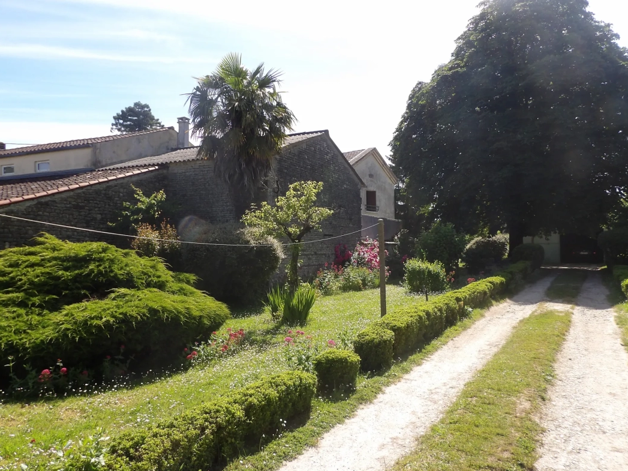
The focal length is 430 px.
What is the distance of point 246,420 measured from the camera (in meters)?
4.61

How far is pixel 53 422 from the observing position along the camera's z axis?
5032 mm

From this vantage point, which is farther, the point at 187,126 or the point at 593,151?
the point at 187,126

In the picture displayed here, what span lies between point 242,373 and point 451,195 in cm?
1825

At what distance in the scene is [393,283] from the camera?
19889 mm

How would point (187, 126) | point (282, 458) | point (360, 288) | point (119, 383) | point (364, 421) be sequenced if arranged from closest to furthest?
point (282, 458)
point (364, 421)
point (119, 383)
point (360, 288)
point (187, 126)

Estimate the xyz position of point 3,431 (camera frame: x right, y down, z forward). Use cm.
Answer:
(-331, 209, 468)

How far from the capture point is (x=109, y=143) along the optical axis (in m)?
21.8

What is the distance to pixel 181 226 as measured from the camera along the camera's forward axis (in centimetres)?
1631

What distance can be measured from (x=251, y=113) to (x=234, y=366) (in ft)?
29.4

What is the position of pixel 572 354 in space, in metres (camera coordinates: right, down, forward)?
(5.02, 2.32, 8.26)

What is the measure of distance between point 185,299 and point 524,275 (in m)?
16.4

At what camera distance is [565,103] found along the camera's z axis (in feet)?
64.6

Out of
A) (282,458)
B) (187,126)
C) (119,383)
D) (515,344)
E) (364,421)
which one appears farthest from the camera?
(187,126)

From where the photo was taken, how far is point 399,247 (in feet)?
71.9

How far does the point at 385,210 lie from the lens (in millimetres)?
31448

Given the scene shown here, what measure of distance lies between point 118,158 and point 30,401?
61.3 feet

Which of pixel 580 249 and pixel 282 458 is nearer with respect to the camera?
pixel 282 458

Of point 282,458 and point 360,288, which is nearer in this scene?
point 282,458

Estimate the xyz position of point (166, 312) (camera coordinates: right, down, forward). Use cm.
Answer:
(-247, 129, 730)

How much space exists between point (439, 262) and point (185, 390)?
12417 mm

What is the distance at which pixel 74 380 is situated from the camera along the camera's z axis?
20.8 feet

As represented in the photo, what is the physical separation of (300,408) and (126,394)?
2510 mm
